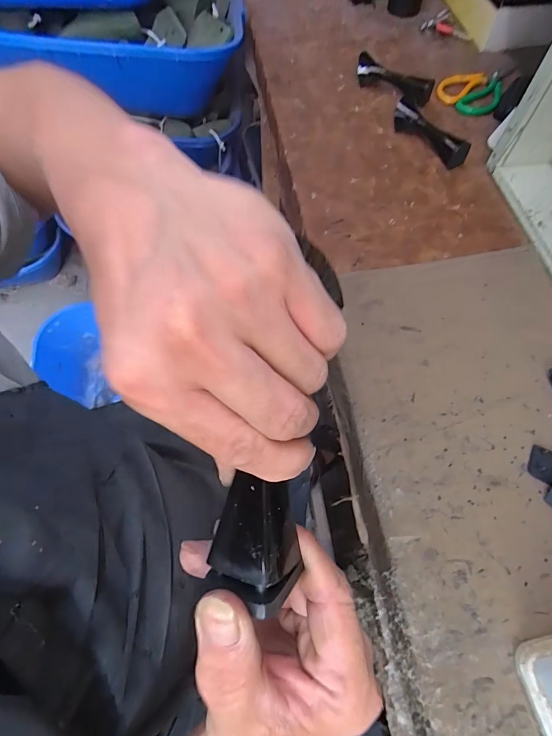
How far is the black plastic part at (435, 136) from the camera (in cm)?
56.4
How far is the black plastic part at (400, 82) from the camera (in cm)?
62.6
